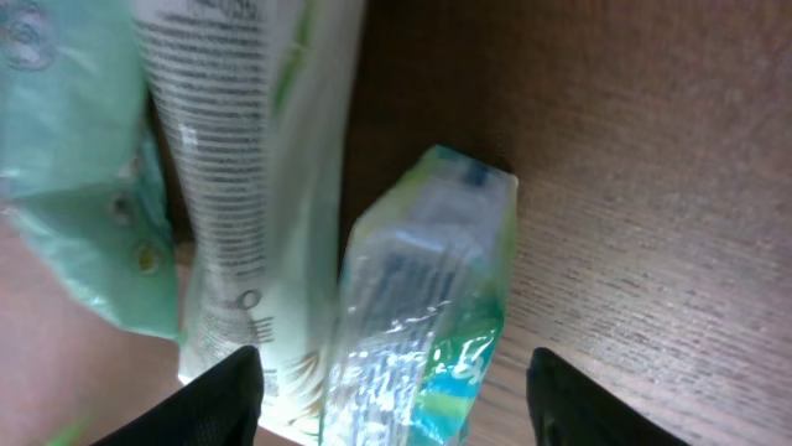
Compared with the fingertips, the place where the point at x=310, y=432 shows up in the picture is lower.
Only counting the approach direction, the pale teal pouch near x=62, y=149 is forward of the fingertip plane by 1.0 inches.
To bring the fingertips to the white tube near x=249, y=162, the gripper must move 1.0 inches to the left, 2.0 inches up and 0.0 inches forward.
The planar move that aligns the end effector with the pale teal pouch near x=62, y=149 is 3.3 inches to the left and 1.8 inches up.
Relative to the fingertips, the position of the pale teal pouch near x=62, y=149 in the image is higher.
